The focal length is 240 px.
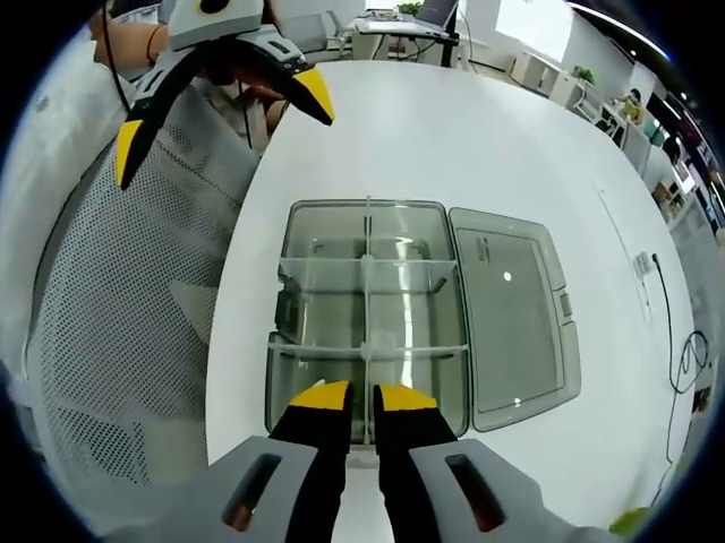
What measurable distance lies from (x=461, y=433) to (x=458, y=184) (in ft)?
0.802

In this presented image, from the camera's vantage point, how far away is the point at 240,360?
169mm

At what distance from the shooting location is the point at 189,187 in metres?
0.197

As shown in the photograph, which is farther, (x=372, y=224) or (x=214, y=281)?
(x=214, y=281)

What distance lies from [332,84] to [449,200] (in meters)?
0.392

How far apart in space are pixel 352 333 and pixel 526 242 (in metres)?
0.175

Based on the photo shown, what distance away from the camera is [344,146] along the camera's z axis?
0.275 m

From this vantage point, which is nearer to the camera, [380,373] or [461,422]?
[461,422]

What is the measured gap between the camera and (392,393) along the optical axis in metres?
0.095

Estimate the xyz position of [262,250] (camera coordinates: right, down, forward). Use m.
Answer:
(-0.096, -0.024, 0.211)

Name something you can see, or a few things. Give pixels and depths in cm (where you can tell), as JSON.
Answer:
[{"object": "white counter", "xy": [453, 136], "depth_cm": 29.0}, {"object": "grey-tinted clear plastic box", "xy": [323, 300]}]

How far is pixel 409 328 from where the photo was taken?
0.585ft

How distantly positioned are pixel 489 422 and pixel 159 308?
0.905 ft

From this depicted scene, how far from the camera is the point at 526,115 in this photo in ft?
1.183

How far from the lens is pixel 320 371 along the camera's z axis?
0.166 metres

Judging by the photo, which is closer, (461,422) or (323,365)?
(461,422)

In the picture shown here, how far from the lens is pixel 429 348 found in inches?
6.22

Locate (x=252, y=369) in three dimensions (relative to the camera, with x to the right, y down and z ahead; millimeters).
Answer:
(-89, 75, 166)
